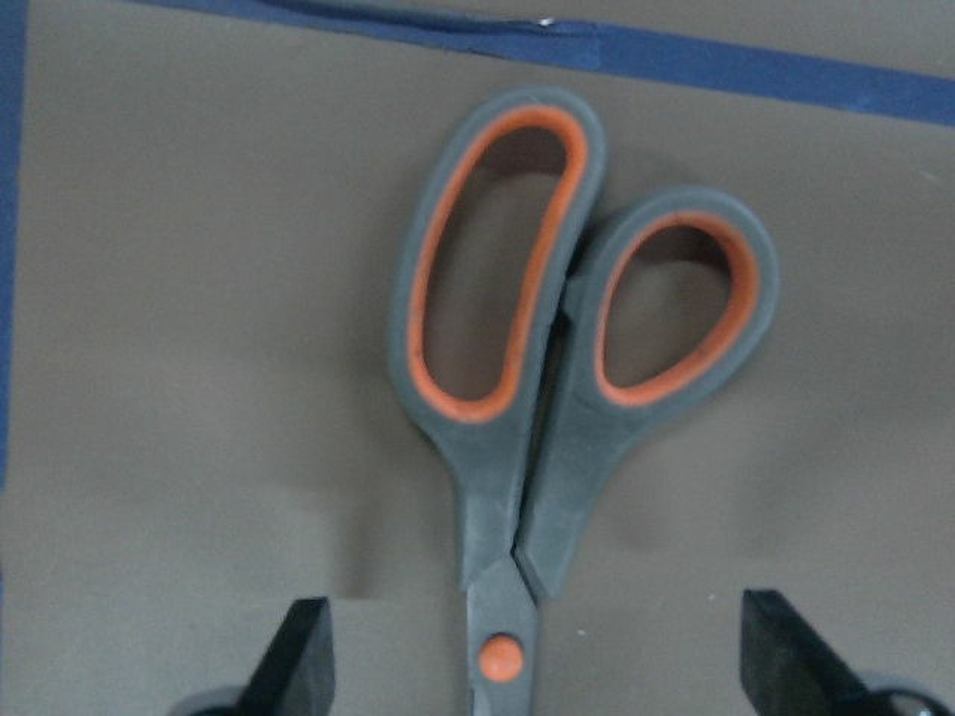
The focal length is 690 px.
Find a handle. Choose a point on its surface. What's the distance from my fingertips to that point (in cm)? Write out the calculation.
Where the fingertips would meet: pixel (532, 609), depth ≈ 16.0 cm
Handle: pixel (482, 436), depth ≈ 14.5 cm
Forward = object depth - fingertip depth = 14.5 - 16.0 = -1.5 cm
Right of the fingertips ≈ -1.2 cm
Down from the fingertips ≈ -4.2 cm
Total distance = √(forward² + right² + down²) = √((-1.5)² + (-1.2)² + (-4.2)²) = 4.6 cm
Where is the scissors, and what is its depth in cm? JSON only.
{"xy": [523, 513], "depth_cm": 15.3}
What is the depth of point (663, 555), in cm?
16.2
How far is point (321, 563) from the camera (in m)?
0.16
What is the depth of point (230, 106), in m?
0.14
